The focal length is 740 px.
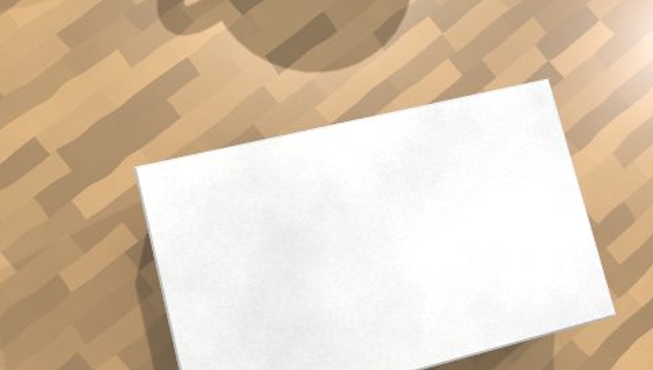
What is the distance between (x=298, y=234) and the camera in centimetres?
22.9

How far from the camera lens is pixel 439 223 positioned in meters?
0.234

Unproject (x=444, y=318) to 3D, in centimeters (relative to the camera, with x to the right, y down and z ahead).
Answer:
(3.7, 4.2, 22.9)

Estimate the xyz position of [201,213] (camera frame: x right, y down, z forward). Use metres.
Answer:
(-0.038, 0.009, 0.228)

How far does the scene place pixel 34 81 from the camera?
28.1 cm

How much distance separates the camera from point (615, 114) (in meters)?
0.302

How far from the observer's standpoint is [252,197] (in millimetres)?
230

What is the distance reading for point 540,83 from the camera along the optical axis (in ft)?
0.807

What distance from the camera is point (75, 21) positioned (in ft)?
0.940

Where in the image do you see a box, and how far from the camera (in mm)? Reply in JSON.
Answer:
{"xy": [369, 250], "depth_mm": 231}

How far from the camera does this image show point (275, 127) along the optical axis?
287 mm
